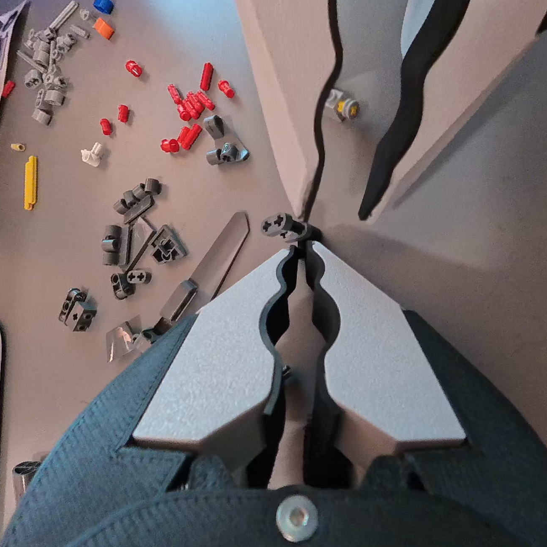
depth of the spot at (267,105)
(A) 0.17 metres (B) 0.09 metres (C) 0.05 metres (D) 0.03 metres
(B) 0.09 metres
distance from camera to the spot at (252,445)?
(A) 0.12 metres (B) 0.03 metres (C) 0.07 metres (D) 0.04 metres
(C) 0.07 metres
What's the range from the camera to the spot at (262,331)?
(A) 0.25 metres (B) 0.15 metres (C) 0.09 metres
(C) 0.09 metres
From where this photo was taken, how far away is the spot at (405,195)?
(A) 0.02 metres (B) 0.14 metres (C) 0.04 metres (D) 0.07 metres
(B) 0.14 metres
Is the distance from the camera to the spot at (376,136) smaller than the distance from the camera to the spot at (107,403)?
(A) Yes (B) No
(B) No
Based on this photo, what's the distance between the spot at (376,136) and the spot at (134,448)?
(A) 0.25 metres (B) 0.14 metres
(B) 0.14 metres
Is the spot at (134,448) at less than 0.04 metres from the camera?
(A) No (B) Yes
(A) No
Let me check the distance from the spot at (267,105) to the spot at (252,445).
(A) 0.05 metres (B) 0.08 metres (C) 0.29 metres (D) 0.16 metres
(B) 0.08 metres
